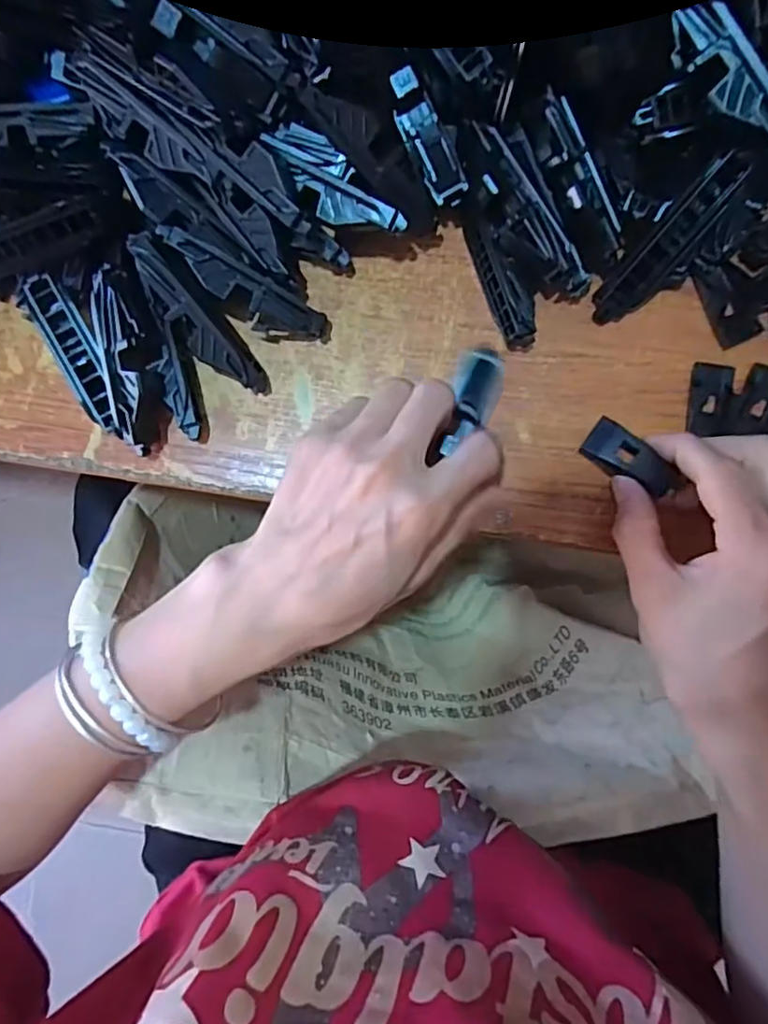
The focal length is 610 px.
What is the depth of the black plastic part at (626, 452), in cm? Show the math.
Edges: (590, 430), (678, 490)
Physical span ≈ 4.8 cm
Span in the image = √((678 - 590)² + (490 - 430)²) = 107 px
Depth = focal length · physical span / span in the image = 610 · 4.8 / 107 = 27.4 cm
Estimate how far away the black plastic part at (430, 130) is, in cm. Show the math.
Edges: (394, 71), (459, 202)
Physical span ≈ 6.4 cm
Span in the image = √((459 - 394)² + (202 - 71)²) = 146 px
Depth = focal length · physical span / span in the image = 610 · 6.4 / 146 = 26.7 cm
